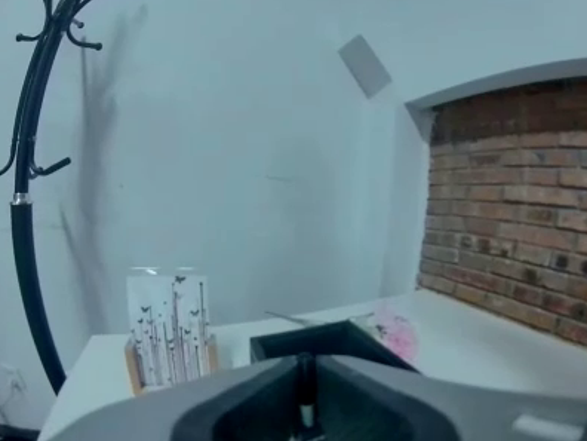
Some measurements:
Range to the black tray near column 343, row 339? 7.1 inches
